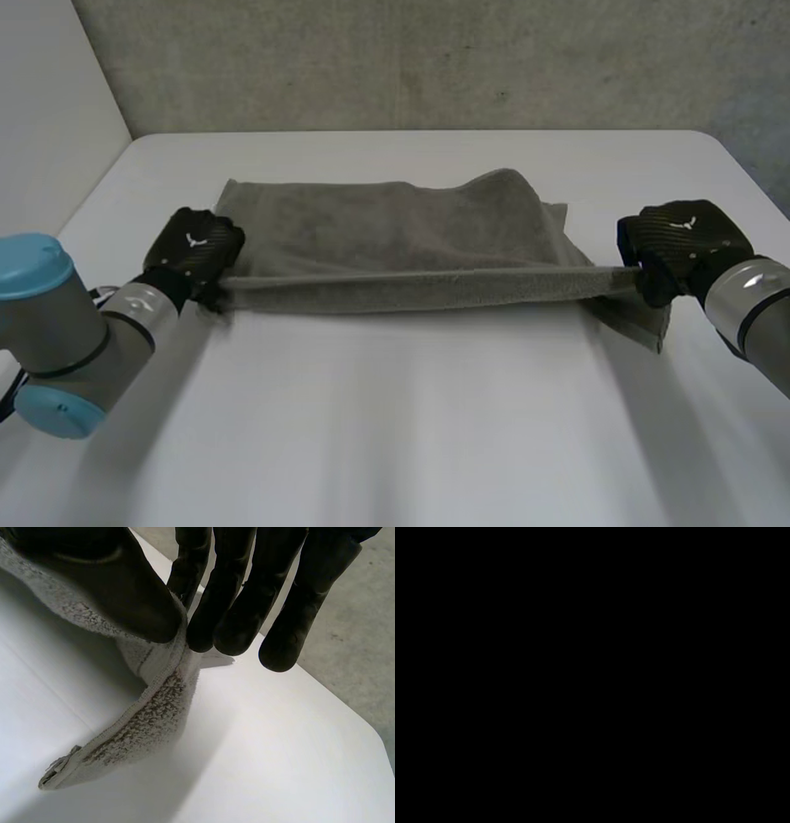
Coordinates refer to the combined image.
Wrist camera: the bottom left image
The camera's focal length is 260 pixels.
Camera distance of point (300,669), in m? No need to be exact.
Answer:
0.63
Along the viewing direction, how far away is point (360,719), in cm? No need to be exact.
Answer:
61
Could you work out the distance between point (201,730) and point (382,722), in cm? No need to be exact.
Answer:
54
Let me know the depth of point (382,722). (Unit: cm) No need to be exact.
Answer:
61
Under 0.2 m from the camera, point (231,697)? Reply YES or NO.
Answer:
NO
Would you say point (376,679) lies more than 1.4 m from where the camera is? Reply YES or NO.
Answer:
NO
